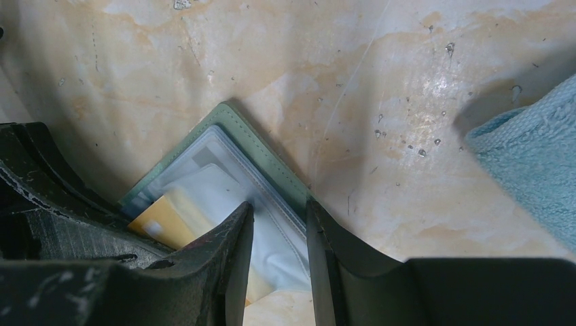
Question: In the actual world, the open card holder near x=268, y=163 is how far from the point at x=464, y=206? (in millimeters) Format: JSON
Answer: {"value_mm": 94}

Question: What's the length of the vector from the orange card near x=159, y=221 to the desk near x=272, y=54? (in millimeters) Format: JSON
Answer: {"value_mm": 112}

Question: how far away is the point at x=286, y=57 from the camera in this shot
(in millimeters) Format: JSON
Answer: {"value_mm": 124}

Question: The light blue towel near x=530, y=149 vs the open card holder near x=268, y=163: is the first one farther from the camera? Format: JSON
Answer: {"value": false}

